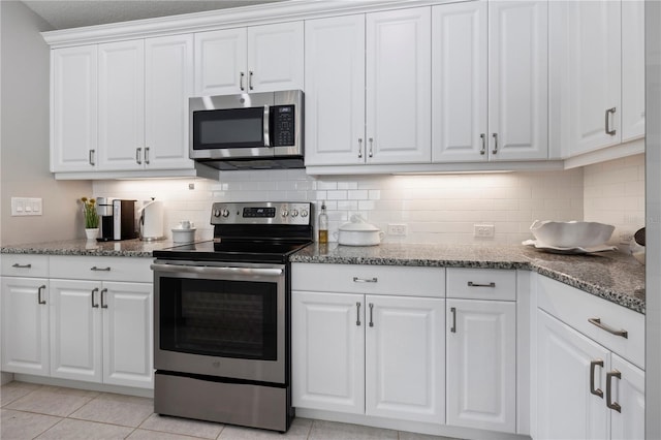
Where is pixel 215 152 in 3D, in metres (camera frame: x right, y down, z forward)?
(-0.73, -0.43, 2.24)

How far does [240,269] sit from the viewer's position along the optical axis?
5.95ft

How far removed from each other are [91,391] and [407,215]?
7.63ft

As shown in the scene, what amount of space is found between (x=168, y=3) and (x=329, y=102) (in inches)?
53.9

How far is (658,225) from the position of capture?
45 centimetres

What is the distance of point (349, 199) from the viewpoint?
2471mm

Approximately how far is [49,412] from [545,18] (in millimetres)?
3525

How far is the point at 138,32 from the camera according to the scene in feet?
7.87

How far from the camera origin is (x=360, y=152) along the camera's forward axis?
213 cm

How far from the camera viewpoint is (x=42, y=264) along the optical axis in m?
2.18

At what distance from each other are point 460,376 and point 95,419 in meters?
1.96

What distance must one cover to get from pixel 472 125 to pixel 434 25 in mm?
620

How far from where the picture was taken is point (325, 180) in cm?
250

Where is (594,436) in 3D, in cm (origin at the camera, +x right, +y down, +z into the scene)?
(85, 70, 114)

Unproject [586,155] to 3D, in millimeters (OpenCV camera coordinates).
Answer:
(1267, -320, 1752)

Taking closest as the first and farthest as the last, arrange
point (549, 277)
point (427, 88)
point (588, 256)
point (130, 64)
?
point (549, 277) < point (588, 256) < point (427, 88) < point (130, 64)

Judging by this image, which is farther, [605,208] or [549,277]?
[605,208]

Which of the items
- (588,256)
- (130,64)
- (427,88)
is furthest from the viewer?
(130,64)

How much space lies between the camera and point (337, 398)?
183 cm

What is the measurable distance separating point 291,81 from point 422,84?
796 millimetres

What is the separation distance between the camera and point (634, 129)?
1.32 m

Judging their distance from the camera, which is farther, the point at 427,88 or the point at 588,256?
the point at 427,88

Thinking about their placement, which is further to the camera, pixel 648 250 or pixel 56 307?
pixel 56 307
